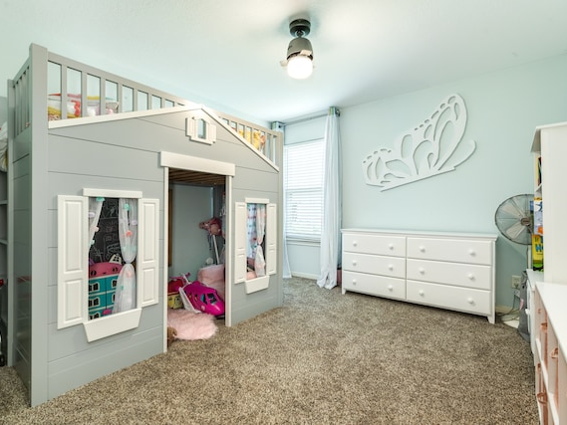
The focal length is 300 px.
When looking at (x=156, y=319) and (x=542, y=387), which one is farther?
(x=156, y=319)

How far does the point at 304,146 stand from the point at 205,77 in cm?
186

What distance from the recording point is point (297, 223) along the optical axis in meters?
4.77

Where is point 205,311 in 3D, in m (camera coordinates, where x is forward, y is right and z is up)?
(2.93, -0.77, -0.97)

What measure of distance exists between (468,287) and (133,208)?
3057 mm

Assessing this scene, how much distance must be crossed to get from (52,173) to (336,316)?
2569 millimetres

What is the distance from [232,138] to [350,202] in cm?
212

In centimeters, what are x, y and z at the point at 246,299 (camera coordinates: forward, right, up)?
(286, -36, -83)

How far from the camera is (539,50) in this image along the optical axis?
2745 millimetres

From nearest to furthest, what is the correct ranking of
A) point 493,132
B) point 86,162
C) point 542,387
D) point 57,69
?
point 542,387 → point 86,162 → point 57,69 → point 493,132

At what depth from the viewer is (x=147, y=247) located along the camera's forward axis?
2.07 meters

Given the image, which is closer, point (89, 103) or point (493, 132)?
point (89, 103)

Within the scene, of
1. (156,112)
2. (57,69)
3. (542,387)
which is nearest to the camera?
(542,387)

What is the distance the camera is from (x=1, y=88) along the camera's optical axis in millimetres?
2284

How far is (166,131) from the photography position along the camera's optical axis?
2.20m

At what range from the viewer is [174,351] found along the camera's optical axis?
2.20 m

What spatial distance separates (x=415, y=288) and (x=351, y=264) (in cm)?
76

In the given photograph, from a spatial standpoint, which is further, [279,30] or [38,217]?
[279,30]

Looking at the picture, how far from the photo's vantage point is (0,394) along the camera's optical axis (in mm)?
1666

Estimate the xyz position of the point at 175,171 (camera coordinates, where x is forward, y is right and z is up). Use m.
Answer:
(2.75, -1.00, 0.38)

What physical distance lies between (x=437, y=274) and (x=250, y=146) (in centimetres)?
230

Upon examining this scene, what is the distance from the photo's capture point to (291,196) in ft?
15.8

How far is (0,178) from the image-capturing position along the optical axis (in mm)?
2260
